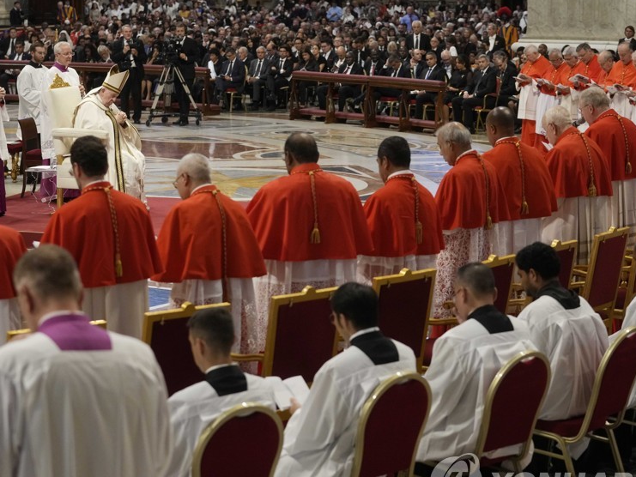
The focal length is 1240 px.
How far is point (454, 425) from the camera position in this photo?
16.4ft

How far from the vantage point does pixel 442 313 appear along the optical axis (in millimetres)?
7539

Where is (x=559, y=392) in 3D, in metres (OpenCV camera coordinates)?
(1.05, 0.67, 5.45)

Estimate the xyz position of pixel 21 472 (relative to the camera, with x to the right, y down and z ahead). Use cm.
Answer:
(-81, 64, 341)

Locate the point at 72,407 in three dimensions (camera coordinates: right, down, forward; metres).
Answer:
(-0.68, 0.46, 3.42)

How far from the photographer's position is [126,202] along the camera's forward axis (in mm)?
6128

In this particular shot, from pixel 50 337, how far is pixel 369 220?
4065 mm

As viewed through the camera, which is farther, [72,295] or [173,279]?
[173,279]

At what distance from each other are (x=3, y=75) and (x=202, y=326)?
760 inches

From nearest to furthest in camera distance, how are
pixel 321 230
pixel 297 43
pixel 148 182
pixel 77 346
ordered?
pixel 77 346 → pixel 321 230 → pixel 148 182 → pixel 297 43

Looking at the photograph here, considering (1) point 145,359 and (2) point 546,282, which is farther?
(2) point 546,282

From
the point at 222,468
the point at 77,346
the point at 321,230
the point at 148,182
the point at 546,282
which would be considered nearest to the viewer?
the point at 77,346

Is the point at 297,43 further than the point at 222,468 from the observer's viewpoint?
Yes

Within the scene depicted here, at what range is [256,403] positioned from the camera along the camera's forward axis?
4023 mm

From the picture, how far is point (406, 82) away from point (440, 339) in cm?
1409

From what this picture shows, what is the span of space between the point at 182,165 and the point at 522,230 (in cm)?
283

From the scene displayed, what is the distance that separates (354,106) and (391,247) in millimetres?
13789

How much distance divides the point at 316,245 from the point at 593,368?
1.94m

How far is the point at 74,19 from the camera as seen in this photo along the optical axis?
31966 mm

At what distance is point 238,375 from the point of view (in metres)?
4.17

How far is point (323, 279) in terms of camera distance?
7131 mm

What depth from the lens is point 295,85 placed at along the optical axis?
833 inches

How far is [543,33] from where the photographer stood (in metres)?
19.6
